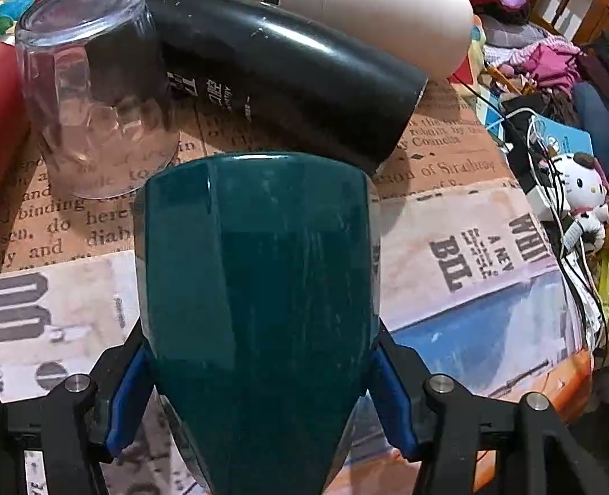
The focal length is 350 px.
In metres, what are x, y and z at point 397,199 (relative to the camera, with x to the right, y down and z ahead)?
(0.049, -0.024, 0.178)

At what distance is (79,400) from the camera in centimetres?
6.3

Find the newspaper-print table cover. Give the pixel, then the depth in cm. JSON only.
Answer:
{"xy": [460, 257], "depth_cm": 17.2}

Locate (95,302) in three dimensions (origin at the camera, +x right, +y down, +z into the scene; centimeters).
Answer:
(-8.3, 2.4, 12.2)

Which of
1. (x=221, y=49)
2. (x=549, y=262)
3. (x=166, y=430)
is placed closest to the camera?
(x=166, y=430)

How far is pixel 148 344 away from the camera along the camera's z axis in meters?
0.083

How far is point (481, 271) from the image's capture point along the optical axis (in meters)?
0.171

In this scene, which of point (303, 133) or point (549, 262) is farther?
point (549, 262)

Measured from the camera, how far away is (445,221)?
0.180 m

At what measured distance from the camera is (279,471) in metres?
0.083

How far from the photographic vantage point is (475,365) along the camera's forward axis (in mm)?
147

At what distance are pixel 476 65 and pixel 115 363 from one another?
67.3 centimetres

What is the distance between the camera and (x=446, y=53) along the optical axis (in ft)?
0.628

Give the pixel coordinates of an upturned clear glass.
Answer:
(95, 98)

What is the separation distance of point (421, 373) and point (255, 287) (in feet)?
0.166

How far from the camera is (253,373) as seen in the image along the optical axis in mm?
74

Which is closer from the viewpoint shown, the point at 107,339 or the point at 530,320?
the point at 107,339

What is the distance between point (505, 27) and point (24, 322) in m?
1.204

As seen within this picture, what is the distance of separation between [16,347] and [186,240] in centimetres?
10.6

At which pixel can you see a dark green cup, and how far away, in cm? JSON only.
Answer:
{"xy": [257, 309], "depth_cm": 7.3}

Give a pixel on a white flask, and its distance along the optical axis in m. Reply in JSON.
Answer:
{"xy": [374, 7], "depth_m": 0.169}

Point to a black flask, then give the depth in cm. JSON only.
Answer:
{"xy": [289, 81], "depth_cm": 13.4}
